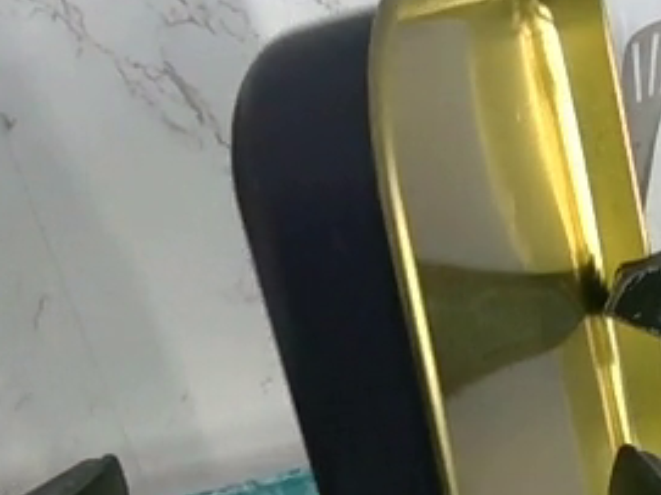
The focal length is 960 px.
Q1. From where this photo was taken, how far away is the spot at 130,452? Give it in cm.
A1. 33.5cm

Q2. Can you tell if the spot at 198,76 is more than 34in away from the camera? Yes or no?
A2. no

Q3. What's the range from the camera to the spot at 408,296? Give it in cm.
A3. 11.4cm

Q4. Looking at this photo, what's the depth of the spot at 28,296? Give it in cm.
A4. 32.6cm

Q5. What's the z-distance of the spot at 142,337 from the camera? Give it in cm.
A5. 34.9cm

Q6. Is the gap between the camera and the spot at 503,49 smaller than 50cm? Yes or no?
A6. yes

